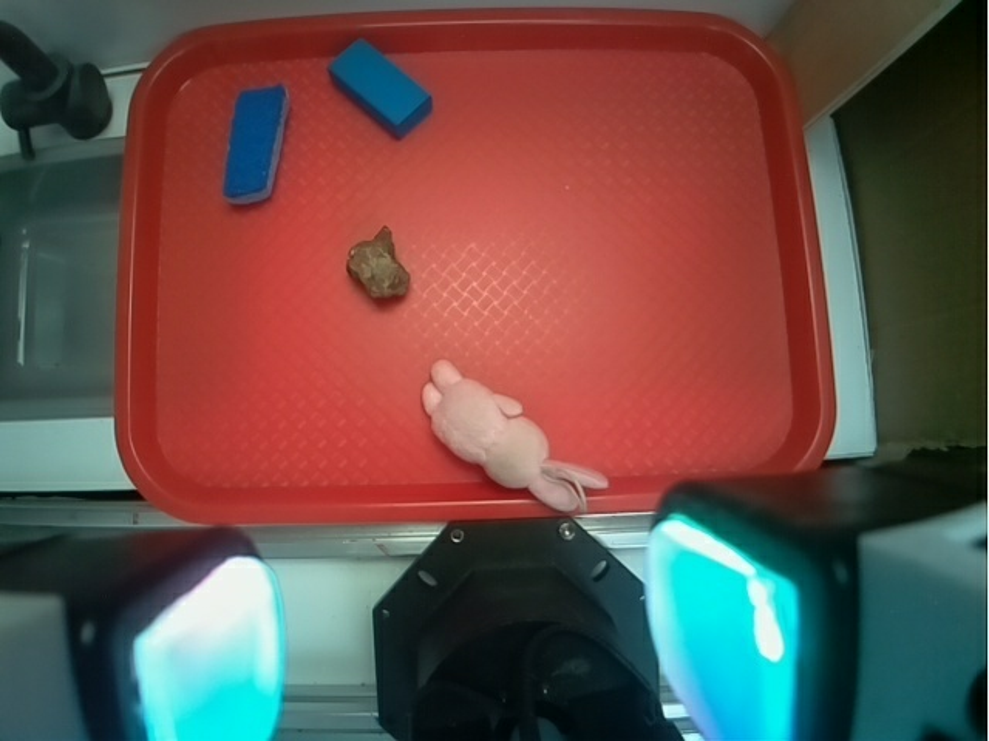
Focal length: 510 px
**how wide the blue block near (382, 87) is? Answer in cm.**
roughly 3.4 cm

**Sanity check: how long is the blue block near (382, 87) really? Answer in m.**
Roughly 0.064 m.

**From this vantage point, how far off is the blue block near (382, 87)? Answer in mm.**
The camera is 299 mm from the blue block near (382, 87).

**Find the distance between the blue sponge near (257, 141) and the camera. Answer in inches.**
I'd estimate 11.5 in.

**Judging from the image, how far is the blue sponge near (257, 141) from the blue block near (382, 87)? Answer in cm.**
roughly 8.1 cm

